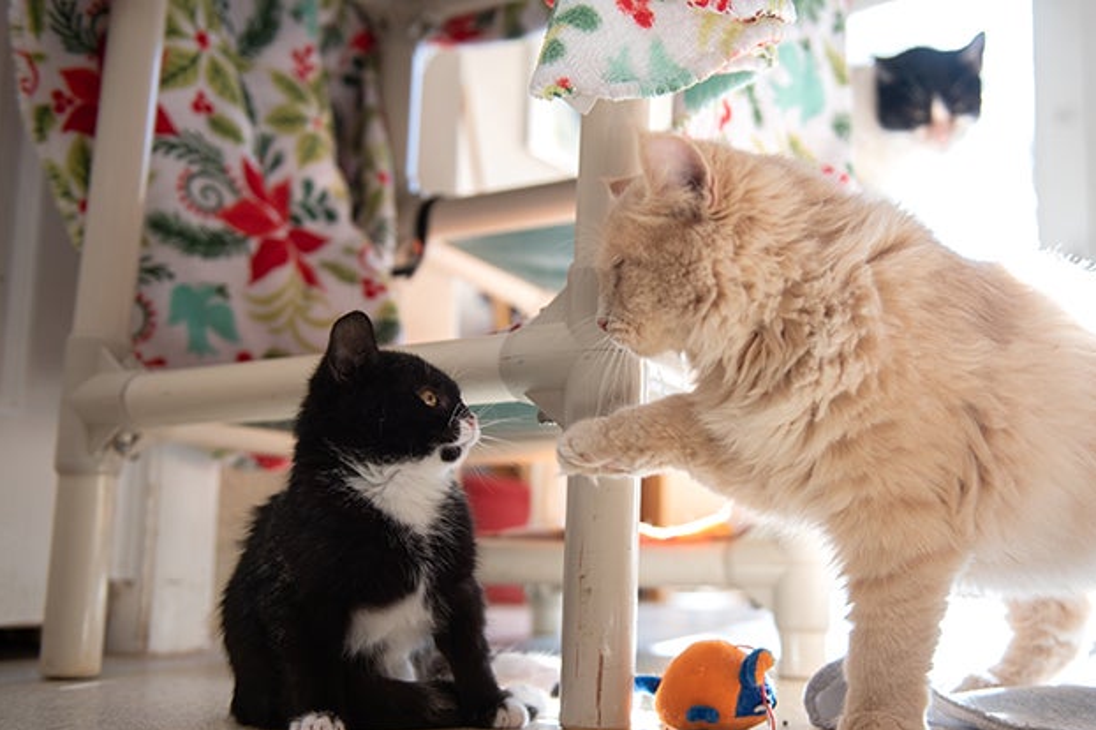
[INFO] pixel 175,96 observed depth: 129 centimetres
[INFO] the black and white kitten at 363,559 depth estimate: 92 centimetres
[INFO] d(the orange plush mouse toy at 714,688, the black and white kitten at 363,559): 22 centimetres
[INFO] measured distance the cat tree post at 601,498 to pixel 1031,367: 26 centimetres
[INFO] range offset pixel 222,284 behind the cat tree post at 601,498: 33 centimetres
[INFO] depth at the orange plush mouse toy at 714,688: 93 centimetres
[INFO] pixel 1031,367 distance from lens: 91 centimetres
